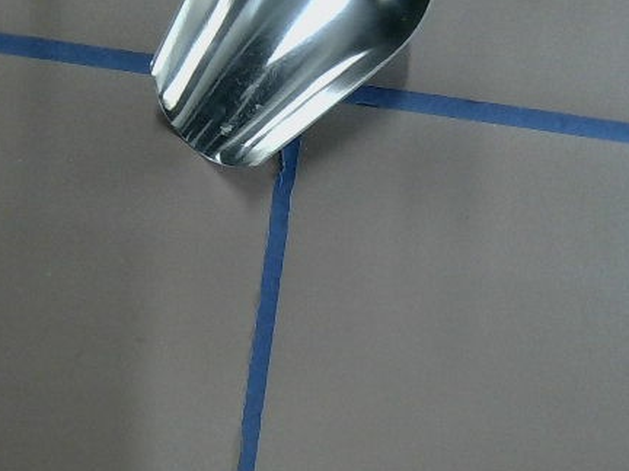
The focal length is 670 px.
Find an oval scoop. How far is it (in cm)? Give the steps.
Pixel: (278, 32)
Edges: (155, 58), (389, 58)
Size in the image = 389 - 155 = 234 px
Real size ≈ 11.0 cm
Depth = focal length · real size / size in the image = 670 · 11.0 / 234 = 31.5 cm
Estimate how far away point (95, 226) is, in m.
0.338
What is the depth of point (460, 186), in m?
0.342
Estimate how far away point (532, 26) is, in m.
0.337
